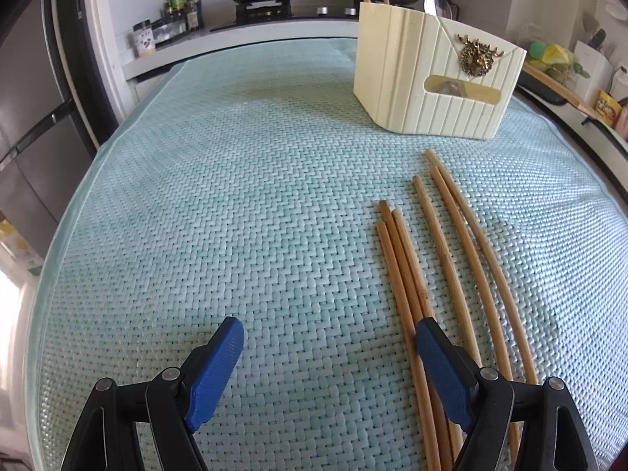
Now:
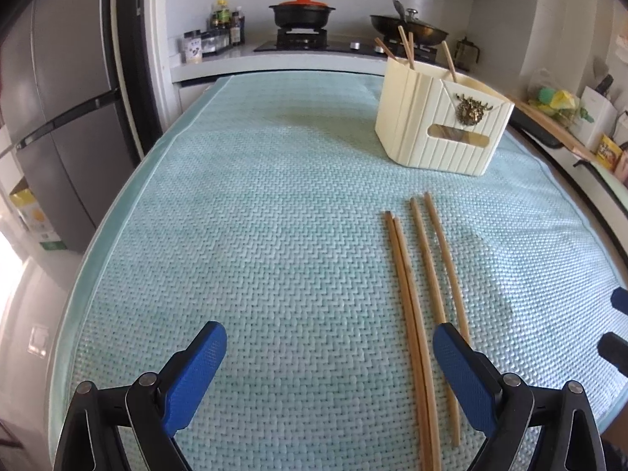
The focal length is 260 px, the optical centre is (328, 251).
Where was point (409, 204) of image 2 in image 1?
[411, 185]
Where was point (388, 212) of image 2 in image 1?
[384, 200]
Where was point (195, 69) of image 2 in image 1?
[149, 61]
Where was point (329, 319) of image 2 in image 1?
[313, 390]
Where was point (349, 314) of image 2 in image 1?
[342, 378]
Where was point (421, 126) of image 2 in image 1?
[416, 79]
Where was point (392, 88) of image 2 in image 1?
[370, 36]
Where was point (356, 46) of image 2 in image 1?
[324, 10]
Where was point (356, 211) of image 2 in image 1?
[338, 206]
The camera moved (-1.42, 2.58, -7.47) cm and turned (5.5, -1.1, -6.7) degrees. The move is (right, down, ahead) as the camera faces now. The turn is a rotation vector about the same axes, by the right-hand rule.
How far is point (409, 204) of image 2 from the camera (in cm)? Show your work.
In image 1: (411, 185)
Lens distortion: small
Without the rotation = (411, 185) rotated by (-5.5, 1.1, 6.7) degrees = (421, 221)
Shift in y = 221 - 204 = 17 px
Pixels from centre = 221 - 251 = -30 px
Depth = (focal length * move down - pixels from centre * move ahead) / shift = (260 * 2.58 - (-30) * (-7.47)) / 17 = (670.8 - 224.1) / 17 = 446.7 / 17 = 26.3 cm
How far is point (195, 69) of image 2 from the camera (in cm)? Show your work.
In image 1: (149, 61)
Lens distortion: too large to triangulate
Depth ≈ 55.1 cm
